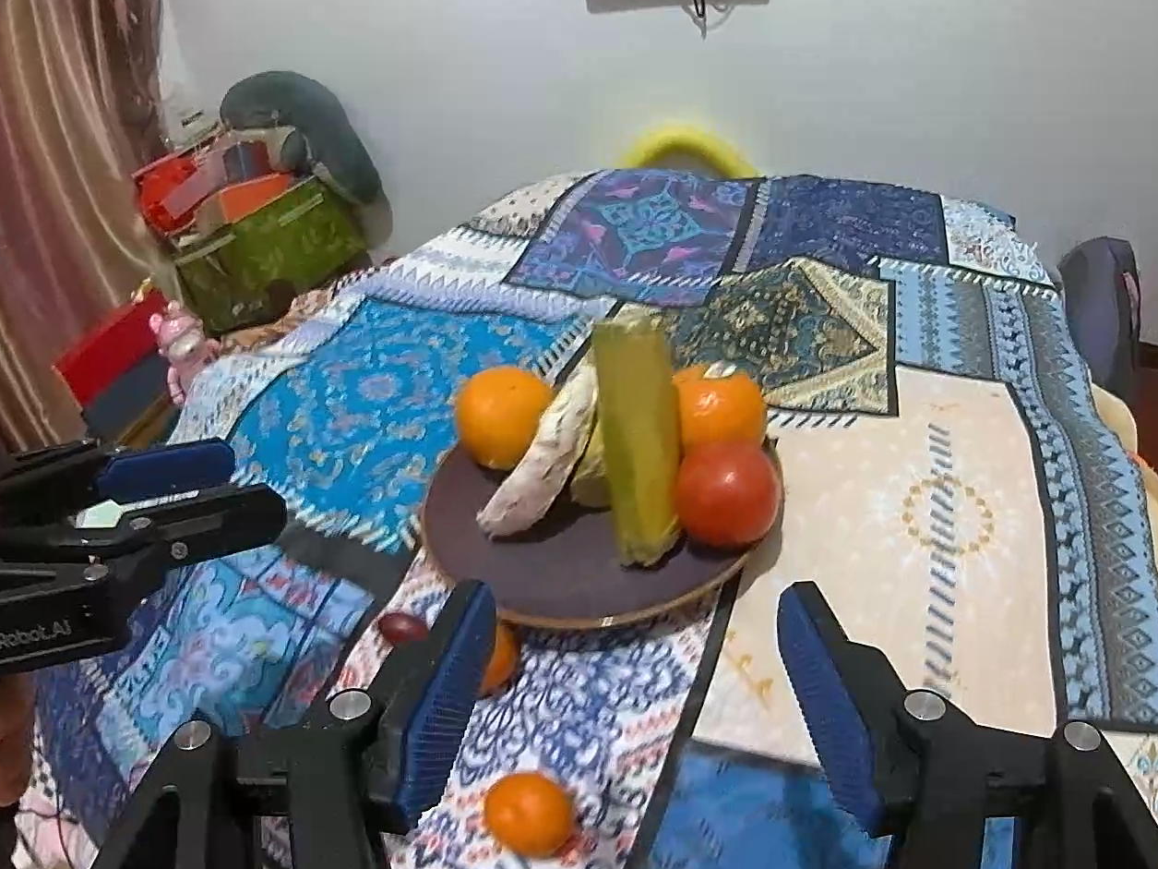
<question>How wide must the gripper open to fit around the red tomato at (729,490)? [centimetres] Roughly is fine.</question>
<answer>Something like 5 cm.</answer>
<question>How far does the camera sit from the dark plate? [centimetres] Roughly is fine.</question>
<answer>About 28 cm.</answer>
